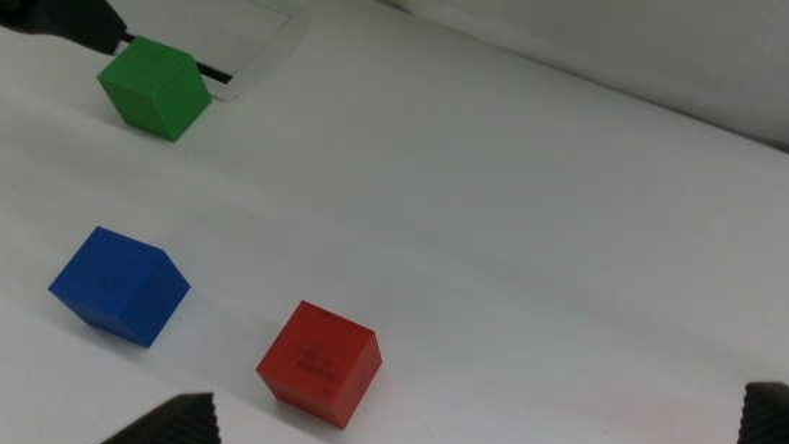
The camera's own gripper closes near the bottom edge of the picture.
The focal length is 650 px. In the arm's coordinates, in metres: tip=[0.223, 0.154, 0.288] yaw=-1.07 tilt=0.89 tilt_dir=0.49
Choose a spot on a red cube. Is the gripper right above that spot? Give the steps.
Red cube: at (319, 365)
Where the gripper would land: below the picture
Gap right in the picture ≈ -0.084 m
Gap up in the picture ≈ 0.104 m
Picture right, in the arm's axes = (cos(yaw), sin(yaw)) = (cos(-1.07), sin(-1.07)) = (0.480, -0.877)
Picture up, in the arm's axes = (-sin(yaw), cos(yaw)) = (0.877, 0.480)
Move = gap right × picture right + gap up × picture up = -0.084 × (0.480, -0.877) + 0.104 × (0.877, 0.480) = (0.051, 0.124) m
New position = tip + move = (0.223, 0.154) + (0.051, 0.124) = (0.274, 0.278) m
Distance to move = √(0.051² + 0.124²) = 0.134 m
Lined up (within 0.02 m)? 0.134 ≥ 0.02, so no
